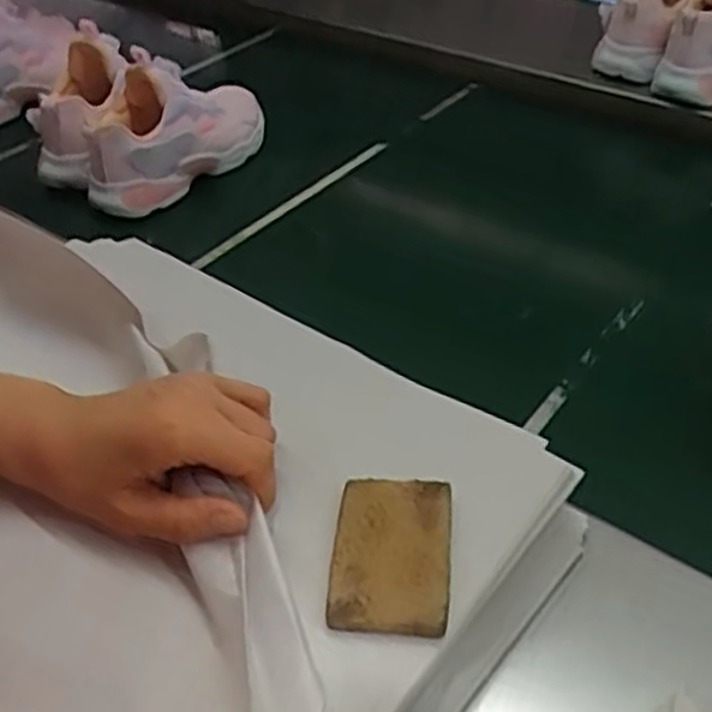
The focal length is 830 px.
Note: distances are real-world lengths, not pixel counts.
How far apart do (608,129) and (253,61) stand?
542 mm

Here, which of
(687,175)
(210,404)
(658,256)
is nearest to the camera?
(210,404)

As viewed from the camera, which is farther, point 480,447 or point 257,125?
point 257,125

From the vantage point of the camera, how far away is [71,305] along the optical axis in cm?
48.4

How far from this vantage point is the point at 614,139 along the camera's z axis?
88.3 cm

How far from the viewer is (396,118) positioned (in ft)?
3.558

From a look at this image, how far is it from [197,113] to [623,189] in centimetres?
49.0

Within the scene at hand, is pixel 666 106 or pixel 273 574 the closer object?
pixel 273 574

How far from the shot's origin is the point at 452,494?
0.390 metres

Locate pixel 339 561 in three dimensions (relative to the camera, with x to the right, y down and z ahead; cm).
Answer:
(-0.7, 8.9, 36.5)

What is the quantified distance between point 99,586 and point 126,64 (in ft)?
1.793

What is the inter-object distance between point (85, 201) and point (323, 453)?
0.462m

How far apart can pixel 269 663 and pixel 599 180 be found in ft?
2.542

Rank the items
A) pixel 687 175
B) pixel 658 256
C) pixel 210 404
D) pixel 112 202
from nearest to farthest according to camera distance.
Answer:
pixel 210 404
pixel 112 202
pixel 687 175
pixel 658 256

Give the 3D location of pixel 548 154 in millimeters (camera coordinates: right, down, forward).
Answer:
(227, -239, 963)

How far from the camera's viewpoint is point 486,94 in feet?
2.997

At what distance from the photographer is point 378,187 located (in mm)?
1277

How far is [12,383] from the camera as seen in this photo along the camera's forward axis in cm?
40.7

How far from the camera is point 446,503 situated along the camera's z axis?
38.5 centimetres

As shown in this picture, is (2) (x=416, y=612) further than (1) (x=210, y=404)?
No

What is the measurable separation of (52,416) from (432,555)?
0.188 metres

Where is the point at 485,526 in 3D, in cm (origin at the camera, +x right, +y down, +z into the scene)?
(5.8, 7.6, 37.3)

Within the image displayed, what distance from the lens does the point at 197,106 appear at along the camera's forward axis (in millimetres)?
765
